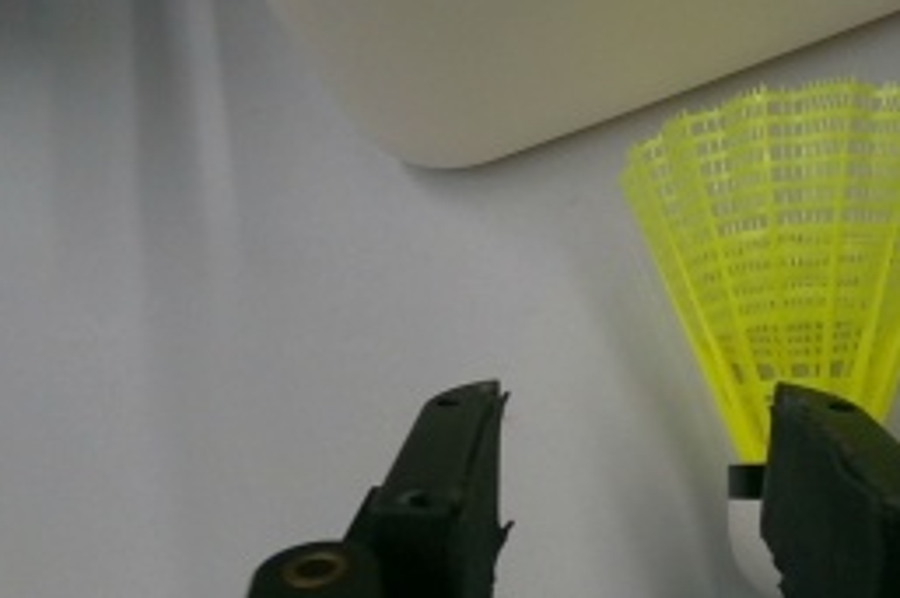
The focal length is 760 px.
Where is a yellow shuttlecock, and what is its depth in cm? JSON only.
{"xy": [793, 187], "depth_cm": 12.5}
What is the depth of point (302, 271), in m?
0.196
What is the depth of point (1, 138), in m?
0.244
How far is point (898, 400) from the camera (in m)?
0.152
